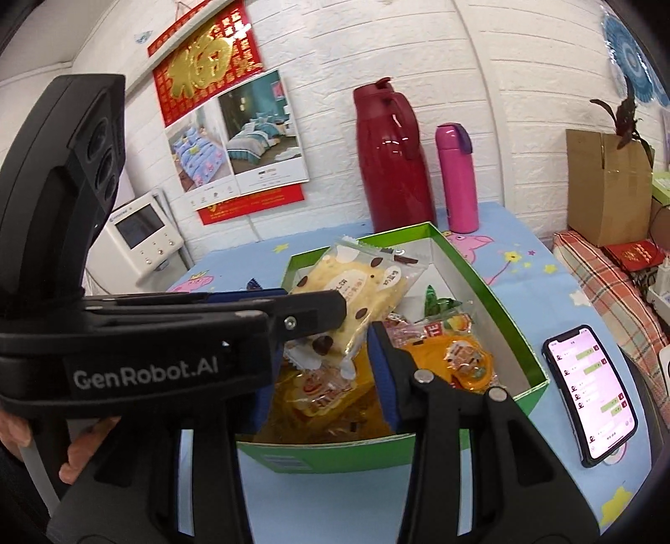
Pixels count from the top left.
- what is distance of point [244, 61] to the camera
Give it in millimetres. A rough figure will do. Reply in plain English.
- I'd say 455 mm.
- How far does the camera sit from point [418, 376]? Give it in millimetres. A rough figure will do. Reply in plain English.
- Somewhere near 74 mm.
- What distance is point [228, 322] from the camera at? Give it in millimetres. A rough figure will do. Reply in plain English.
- Its depth is about 51 mm.
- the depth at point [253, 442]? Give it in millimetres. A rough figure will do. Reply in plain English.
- It's 151 mm away.
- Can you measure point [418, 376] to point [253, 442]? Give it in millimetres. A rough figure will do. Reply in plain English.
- About 148 mm, straight-line.
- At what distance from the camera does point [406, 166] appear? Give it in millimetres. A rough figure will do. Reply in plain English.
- Estimated at 408 mm.
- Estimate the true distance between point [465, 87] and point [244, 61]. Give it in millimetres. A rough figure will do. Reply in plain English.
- ~509 mm
